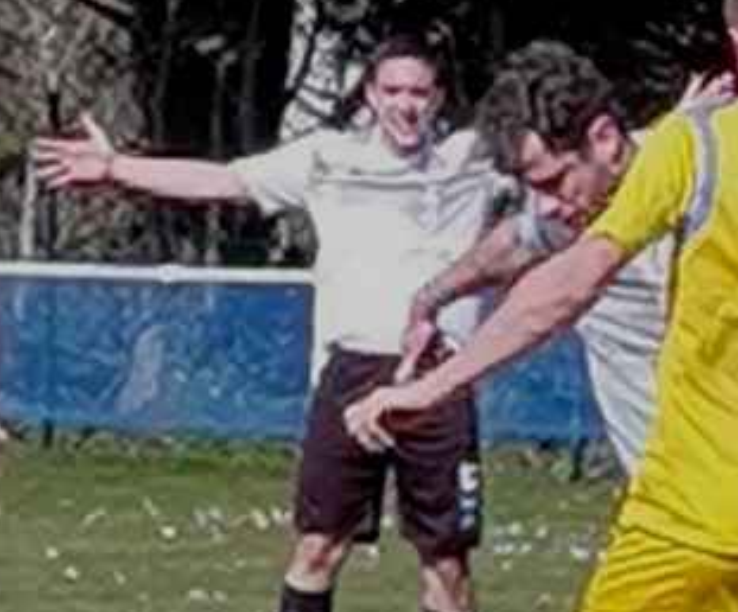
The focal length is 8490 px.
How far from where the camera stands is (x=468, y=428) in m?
25.1

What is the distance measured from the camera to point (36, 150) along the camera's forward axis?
2050 centimetres

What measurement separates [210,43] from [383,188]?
1522 inches

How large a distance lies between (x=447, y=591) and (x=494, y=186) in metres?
1.24

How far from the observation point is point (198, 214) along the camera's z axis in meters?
63.0

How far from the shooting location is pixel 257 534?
4098cm

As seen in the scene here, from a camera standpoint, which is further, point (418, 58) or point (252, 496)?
point (252, 496)

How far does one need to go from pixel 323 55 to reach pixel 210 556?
96.8 ft

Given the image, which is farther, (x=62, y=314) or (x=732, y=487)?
(x=62, y=314)

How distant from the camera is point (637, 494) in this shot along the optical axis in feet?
49.9

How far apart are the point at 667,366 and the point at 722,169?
0.44 meters

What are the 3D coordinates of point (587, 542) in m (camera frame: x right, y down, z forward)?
(1.03, 1.12, 40.16)

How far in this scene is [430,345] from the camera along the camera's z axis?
2199 centimetres

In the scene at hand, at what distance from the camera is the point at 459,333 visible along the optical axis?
25.6 m

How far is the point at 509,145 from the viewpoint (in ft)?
55.1

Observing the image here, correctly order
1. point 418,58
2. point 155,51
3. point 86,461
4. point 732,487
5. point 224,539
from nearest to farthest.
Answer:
point 732,487 < point 418,58 < point 224,539 < point 86,461 < point 155,51

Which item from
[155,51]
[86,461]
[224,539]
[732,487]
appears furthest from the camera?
[155,51]

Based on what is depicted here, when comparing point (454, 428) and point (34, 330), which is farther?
point (34, 330)

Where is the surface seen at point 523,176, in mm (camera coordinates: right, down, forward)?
(307, -258, 16915)

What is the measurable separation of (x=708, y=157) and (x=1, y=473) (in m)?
31.7

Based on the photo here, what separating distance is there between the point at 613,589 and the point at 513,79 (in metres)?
1.98

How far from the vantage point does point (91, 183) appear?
1974 centimetres

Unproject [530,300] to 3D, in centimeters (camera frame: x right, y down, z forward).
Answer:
(29, -1, 1500)
